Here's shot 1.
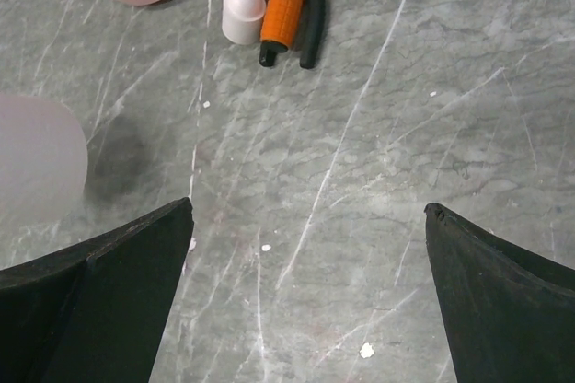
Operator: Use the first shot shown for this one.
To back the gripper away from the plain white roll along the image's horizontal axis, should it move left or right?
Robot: right
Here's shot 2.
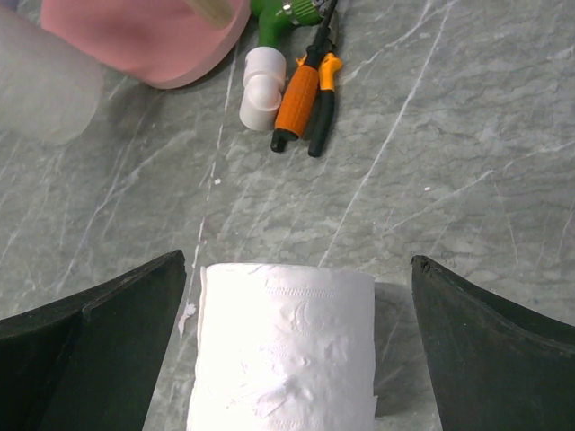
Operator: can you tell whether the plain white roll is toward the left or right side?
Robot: left
